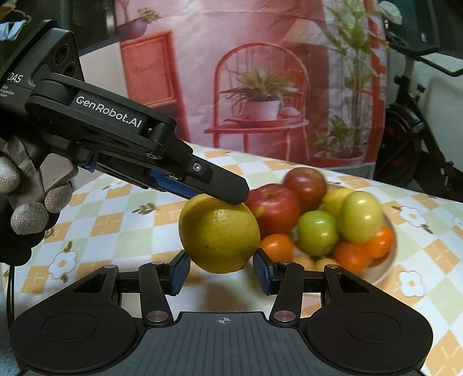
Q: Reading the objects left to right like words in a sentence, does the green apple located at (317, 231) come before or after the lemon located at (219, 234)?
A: after
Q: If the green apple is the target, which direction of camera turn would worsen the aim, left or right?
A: left
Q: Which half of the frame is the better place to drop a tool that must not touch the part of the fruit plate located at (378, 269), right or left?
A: left
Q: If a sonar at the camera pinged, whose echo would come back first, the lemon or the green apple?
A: the lemon
